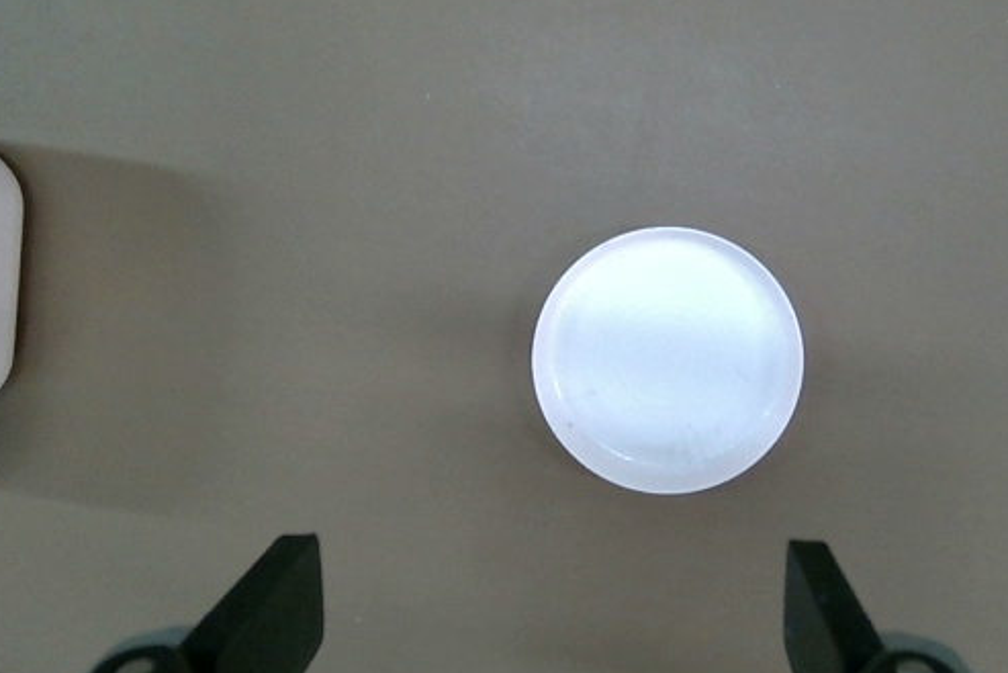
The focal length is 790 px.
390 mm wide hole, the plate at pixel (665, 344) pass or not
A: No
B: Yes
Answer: B
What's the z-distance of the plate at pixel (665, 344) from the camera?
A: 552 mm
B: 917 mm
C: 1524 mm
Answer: A
